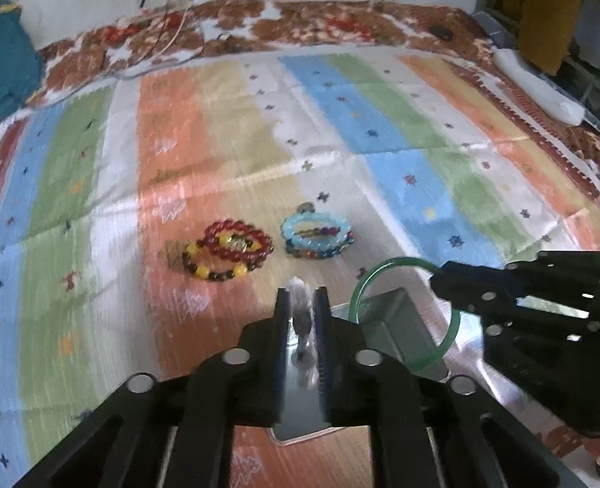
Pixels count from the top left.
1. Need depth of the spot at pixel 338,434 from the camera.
22.8 cm.
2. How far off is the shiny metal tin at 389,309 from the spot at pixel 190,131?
38.6 cm.
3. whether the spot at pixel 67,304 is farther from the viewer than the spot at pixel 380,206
No.
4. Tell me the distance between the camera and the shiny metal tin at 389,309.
27.1 cm.
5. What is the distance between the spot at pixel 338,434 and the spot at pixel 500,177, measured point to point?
48.6 cm.
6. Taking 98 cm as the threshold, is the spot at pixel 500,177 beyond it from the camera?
No.
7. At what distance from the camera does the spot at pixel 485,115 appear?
58.9 cm.
